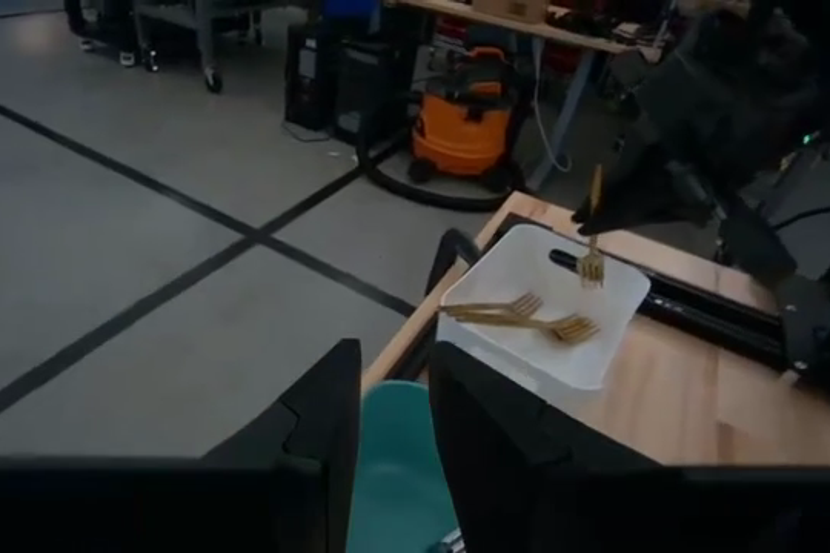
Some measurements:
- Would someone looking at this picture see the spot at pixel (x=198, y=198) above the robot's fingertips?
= yes
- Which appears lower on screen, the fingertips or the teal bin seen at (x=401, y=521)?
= the teal bin seen at (x=401, y=521)
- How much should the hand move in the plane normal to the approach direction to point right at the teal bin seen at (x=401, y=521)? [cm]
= right by 1.9 and down by 21.5
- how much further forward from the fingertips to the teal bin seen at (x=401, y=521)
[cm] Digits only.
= 16.7
